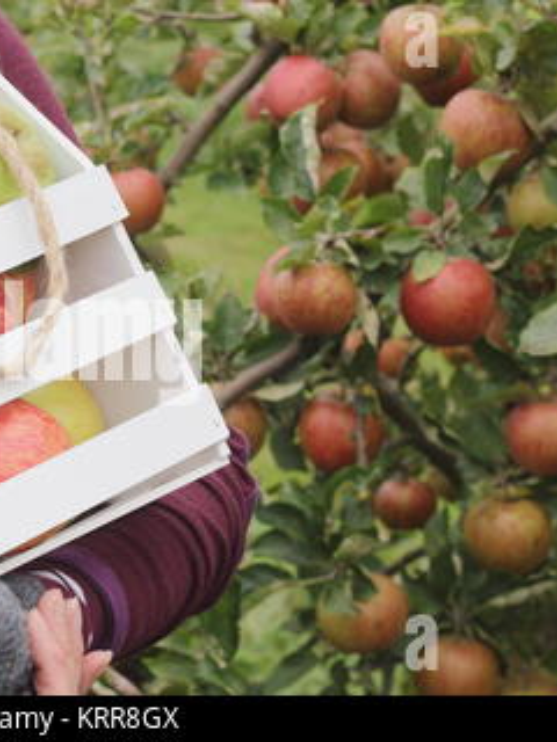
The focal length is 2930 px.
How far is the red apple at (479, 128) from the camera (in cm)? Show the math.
Edges: (438, 128), (529, 128)
Actual span ~ 6.8 cm
Apparent span = 529 - 438 = 91 px
Distance = focal length * actual span / apparent span = 2930 * 6.8 / 91 = 218.9 cm
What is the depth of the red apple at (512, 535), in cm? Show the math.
Edges: (462, 535), (552, 535)
Actual span ~ 7.2 cm
Apparent span = 552 - 462 = 90 px
Distance = focal length * actual span / apparent span = 2930 * 7.2 / 90 = 234.4 cm
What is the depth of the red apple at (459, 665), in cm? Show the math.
Edges: (417, 674), (500, 674)
Actual span ~ 6.7 cm
Apparent span = 500 - 417 = 83 px
Distance = focal length * actual span / apparent span = 2930 * 6.7 / 83 = 236.5 cm
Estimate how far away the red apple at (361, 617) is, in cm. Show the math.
Edges: (316, 613), (408, 613)
Actual span ~ 7.4 cm
Apparent span = 408 - 316 = 92 px
Distance = focal length * actual span / apparent span = 2930 * 7.4 / 92 = 235.7 cm
